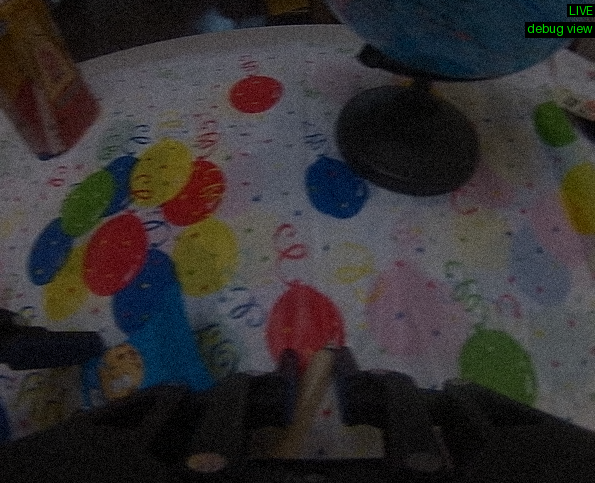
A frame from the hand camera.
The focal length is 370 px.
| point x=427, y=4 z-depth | 10.1cm |
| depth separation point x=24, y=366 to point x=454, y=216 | 8.4cm |
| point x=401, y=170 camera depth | 20.8cm |
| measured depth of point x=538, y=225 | 19.2cm |
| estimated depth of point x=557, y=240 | 18.6cm |
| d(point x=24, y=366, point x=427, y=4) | 20.6cm |
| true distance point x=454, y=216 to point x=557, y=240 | 7.1cm |
